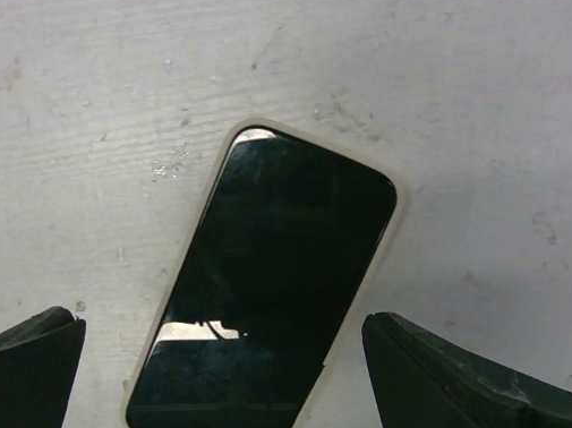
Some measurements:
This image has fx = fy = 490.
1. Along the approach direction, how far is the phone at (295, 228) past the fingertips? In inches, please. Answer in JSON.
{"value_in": 2.4}
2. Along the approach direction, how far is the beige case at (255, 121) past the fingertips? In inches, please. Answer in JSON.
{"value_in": 3.6}
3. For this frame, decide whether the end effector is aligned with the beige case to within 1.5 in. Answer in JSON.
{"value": true}
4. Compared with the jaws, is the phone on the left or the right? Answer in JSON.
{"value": "right"}
